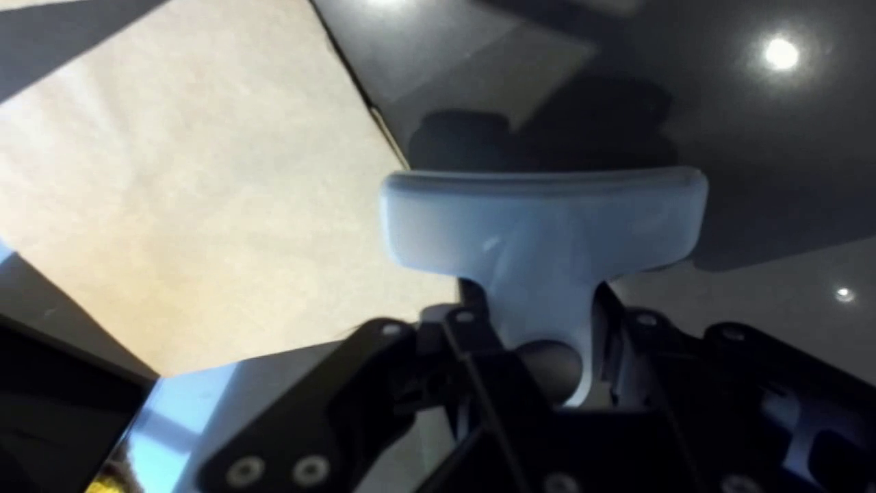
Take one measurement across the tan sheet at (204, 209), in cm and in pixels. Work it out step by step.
Physical span ≈ 13.5 cm
Opposite edges: (109, 40), (283, 349)
Apparent span = sqrt((283 - 109)^2 + (349 - 40)^2) = 355 px
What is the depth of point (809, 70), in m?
0.13
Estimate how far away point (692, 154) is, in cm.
14.8
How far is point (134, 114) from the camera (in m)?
0.16
